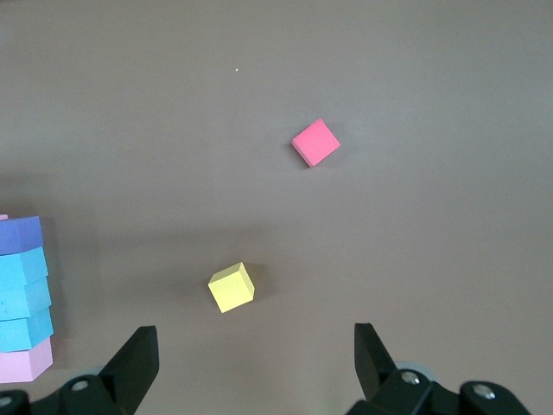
How wide is the red cube at pixel (x=316, y=143) from the gripper's point of view, in inches? Just the number.
Answer:
2.6
Estimate the true distance between the loose yellow cube at pixel (x=231, y=288) and the red cube at pixel (x=316, y=143). I need it in inches. Just the number.
Answer:
11.7
I want to know how far the loose yellow cube at pixel (x=231, y=288) is from the camera. I need it in inches. Just the number.
Answer:
23.6
